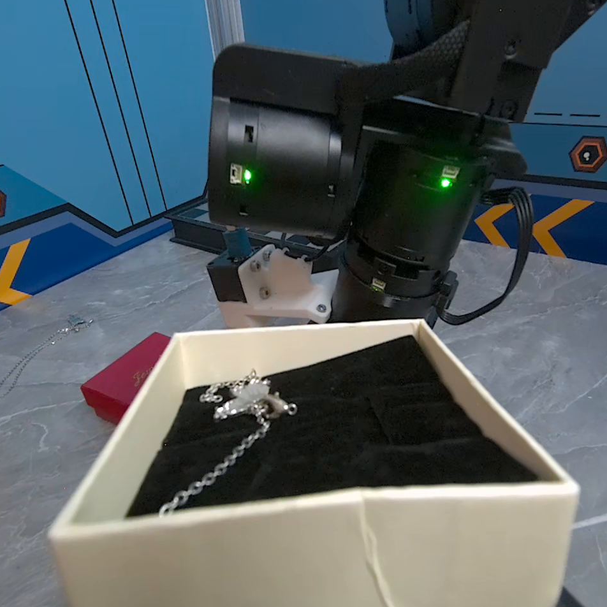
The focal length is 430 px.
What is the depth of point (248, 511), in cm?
6.2
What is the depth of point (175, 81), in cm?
72.7
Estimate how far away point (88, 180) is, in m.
0.644
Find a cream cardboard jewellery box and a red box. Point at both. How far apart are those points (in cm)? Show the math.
Cream cardboard jewellery box: pixel (345, 573), depth ≈ 6.4 cm
Red box: pixel (111, 387), depth ≈ 35.6 cm
Offset in the image plane ≈ 18.4 cm
Depth offset = 35.6 - 6.4 = 29.2 cm
Distance = √(offset in the image plane² + depth offset²) = √(18.4² + 29.2²) = 34.5 cm
